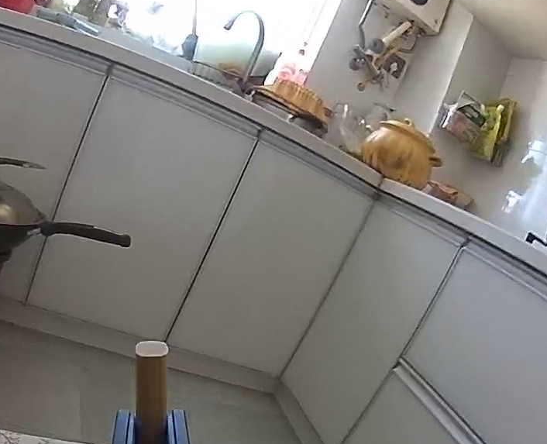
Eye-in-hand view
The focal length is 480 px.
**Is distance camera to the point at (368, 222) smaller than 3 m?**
Yes

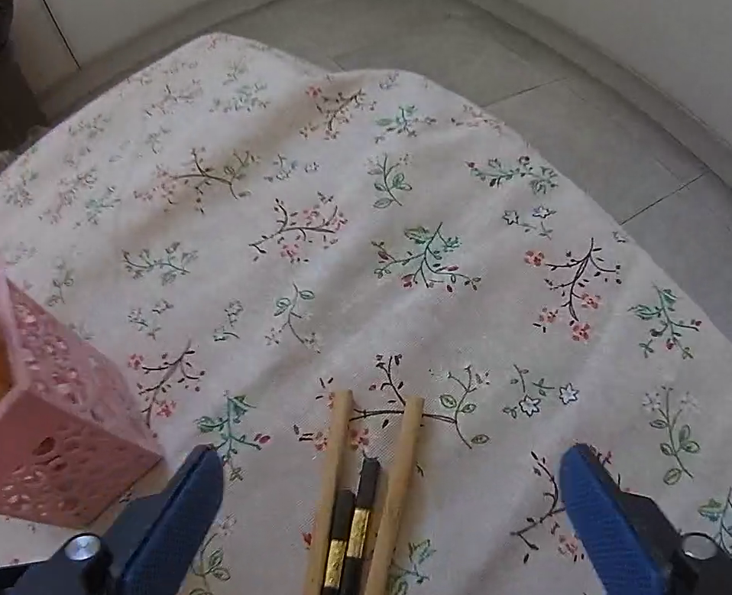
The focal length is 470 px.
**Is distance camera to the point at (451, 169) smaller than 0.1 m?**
No

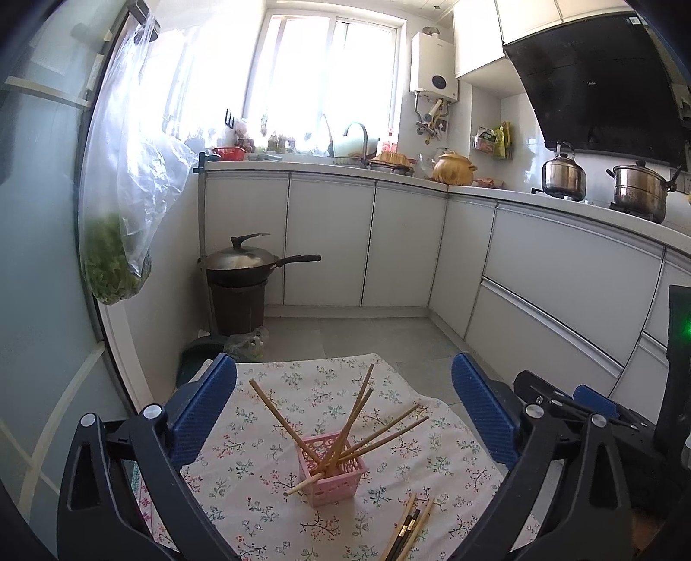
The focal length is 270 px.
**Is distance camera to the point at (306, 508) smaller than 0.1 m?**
No

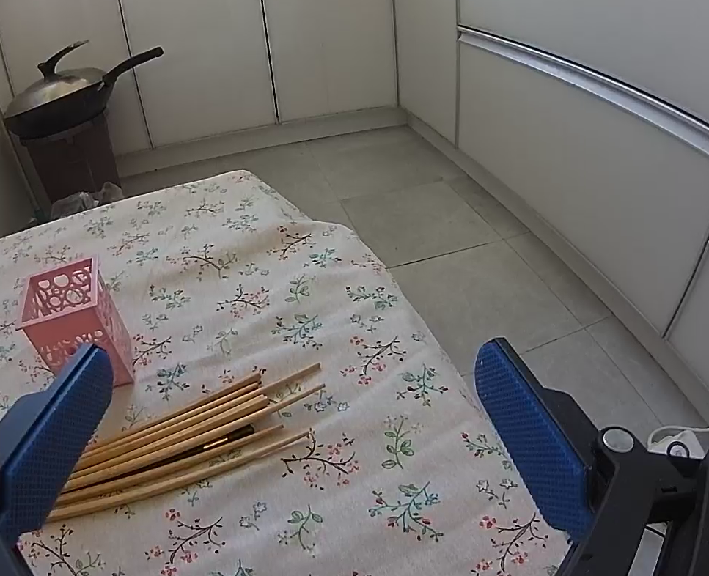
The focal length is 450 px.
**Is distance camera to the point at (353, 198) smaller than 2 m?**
Yes

